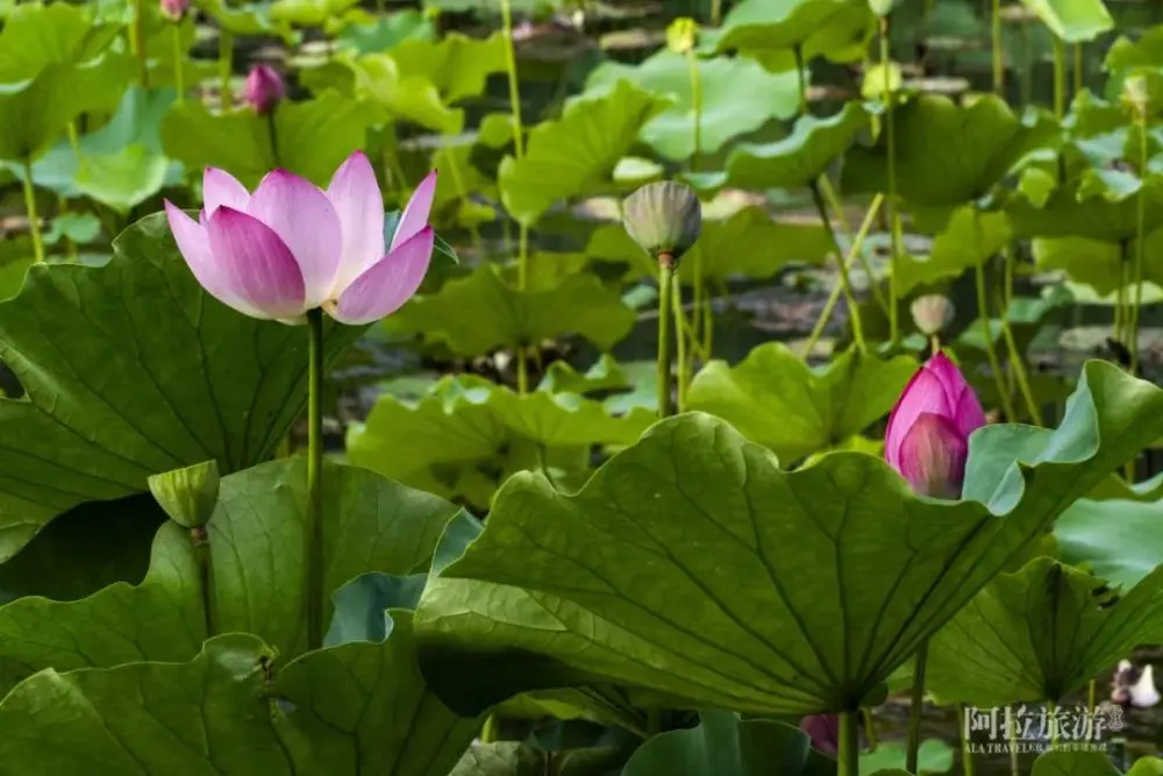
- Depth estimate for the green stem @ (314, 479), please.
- Maybe 204cm.
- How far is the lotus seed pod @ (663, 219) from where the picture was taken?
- It's 232cm away.
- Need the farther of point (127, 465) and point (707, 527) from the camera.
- Point (127, 465) is farther.
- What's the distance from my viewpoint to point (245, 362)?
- That's 234cm.
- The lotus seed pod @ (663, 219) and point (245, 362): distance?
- ~39cm
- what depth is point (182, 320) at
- Depth: 233cm.
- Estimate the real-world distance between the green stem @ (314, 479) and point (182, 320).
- Straight line: 35cm.
